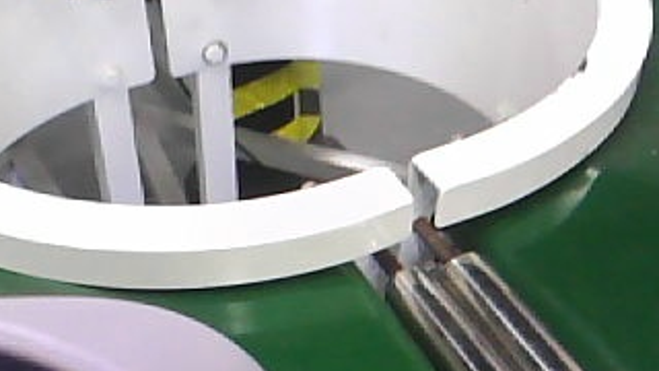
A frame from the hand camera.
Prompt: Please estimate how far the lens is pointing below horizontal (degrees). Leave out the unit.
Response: 39

